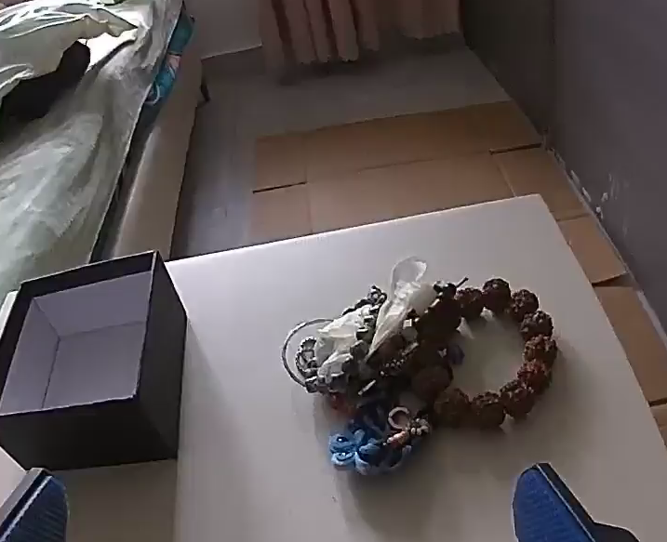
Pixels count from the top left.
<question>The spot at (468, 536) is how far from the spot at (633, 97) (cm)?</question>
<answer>approximately 82.3 cm</answer>
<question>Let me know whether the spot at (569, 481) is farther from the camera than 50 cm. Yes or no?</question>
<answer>no</answer>
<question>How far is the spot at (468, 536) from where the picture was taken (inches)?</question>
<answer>approximately 9.7 in</answer>
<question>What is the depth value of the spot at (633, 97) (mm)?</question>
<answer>approximately 815 mm</answer>
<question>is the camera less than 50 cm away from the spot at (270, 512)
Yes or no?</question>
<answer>yes</answer>
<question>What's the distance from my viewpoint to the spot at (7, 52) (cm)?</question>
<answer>approximately 73.5 cm</answer>
